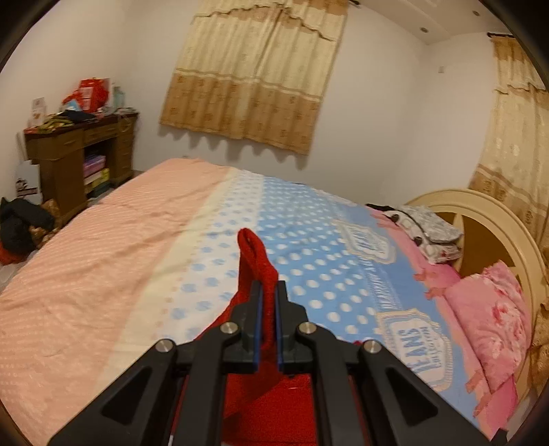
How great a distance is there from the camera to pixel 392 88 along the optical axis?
58.75 inches

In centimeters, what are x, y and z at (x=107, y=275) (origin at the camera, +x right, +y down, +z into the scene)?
(-35.0, 9.0, 35.2)

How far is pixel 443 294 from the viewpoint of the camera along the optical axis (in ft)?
2.20

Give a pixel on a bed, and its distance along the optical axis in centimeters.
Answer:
[103, 274], 34.7 centimeters

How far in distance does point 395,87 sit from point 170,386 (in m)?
2.52

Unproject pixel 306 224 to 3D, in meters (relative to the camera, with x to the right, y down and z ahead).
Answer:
(0.157, -0.041, 0.860)

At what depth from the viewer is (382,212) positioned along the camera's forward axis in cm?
136.9

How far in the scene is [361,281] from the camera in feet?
2.02

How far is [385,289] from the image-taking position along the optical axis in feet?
2.01

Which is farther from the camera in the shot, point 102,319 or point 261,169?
point 261,169

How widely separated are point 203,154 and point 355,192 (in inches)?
64.09

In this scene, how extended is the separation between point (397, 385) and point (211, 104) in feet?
6.85

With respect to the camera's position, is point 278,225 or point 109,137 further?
point 109,137

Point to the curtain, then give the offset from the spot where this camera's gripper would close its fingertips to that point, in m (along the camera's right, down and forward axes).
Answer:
[254, 69], offset (-0.124, -1.487, 1.302)

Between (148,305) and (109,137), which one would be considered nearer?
(148,305)

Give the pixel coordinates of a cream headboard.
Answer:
(487, 220)

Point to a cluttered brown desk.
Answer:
(68,154)

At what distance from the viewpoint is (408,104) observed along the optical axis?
1.55 m

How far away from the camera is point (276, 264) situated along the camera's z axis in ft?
1.91

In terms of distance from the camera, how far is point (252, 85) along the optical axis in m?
1.51

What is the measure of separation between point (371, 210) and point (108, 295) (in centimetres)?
148.5
